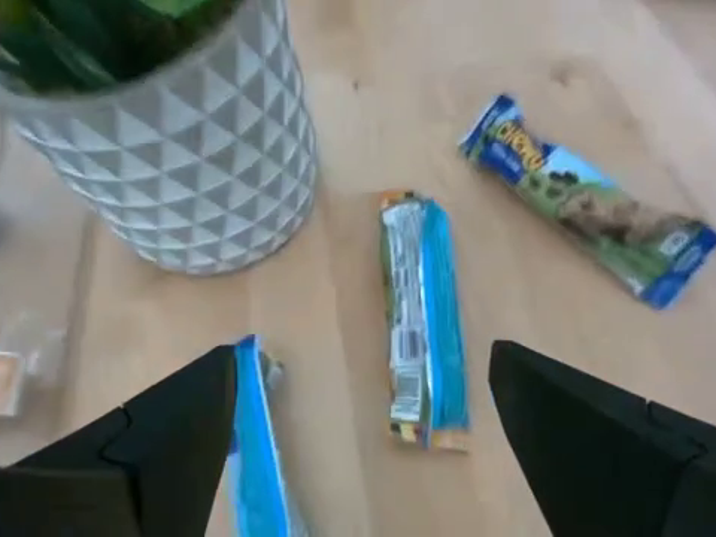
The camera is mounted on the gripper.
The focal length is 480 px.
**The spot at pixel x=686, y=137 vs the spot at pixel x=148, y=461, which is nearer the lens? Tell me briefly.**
That's the spot at pixel x=148, y=461.

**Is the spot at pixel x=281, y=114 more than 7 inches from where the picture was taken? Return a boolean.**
True

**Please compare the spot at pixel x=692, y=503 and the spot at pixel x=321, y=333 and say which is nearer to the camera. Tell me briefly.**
That's the spot at pixel x=692, y=503.

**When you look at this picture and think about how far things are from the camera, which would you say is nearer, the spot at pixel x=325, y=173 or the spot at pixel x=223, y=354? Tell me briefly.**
That's the spot at pixel x=223, y=354.

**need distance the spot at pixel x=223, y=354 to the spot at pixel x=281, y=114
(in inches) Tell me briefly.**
Roughly 5.8 inches in a straight line.

